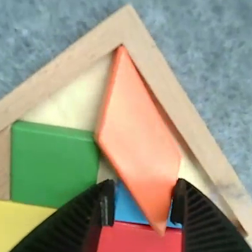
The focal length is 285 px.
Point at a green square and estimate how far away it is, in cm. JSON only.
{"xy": [52, 164], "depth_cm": 11.5}
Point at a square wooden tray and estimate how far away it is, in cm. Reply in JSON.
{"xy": [186, 116], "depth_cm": 11.0}
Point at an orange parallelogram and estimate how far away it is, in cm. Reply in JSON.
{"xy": [135, 141], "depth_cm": 10.8}
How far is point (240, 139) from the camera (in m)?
0.123
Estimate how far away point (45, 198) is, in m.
0.121
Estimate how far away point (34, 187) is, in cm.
11.9
